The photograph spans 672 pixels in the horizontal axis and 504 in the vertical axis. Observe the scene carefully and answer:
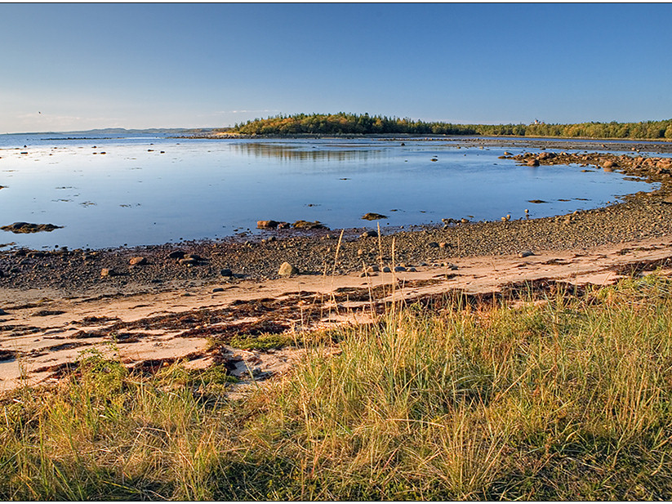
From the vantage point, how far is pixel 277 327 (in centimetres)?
642

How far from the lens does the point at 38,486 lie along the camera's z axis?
2843mm

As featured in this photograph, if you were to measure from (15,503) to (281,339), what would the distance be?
3195mm

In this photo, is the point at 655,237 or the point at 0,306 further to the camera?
the point at 655,237

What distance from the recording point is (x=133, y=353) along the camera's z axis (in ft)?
18.2

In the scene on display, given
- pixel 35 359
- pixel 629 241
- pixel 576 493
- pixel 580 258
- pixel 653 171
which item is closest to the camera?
pixel 576 493

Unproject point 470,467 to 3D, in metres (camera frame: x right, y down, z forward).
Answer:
(0.76, 1.21, 2.89)

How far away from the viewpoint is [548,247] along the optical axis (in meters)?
12.6

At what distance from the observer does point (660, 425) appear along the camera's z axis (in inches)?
132

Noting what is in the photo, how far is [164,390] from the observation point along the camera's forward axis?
409cm

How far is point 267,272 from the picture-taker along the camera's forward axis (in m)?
10.6

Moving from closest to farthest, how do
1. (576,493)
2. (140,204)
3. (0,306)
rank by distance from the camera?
(576,493), (0,306), (140,204)

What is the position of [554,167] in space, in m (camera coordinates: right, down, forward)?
(17.54, -6.85, 41.71)

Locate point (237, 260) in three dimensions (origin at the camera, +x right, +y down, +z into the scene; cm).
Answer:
(-229, 19, 1163)

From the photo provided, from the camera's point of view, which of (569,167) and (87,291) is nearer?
(87,291)

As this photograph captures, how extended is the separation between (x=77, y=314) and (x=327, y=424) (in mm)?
5944

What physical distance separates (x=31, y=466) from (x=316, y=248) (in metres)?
10.0

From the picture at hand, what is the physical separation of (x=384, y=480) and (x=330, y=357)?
1.43 m

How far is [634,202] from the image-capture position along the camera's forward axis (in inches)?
817

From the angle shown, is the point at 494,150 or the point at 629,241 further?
the point at 494,150

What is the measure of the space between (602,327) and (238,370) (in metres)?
3.36

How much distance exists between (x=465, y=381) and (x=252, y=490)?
1.77 m

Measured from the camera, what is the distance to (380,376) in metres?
3.77
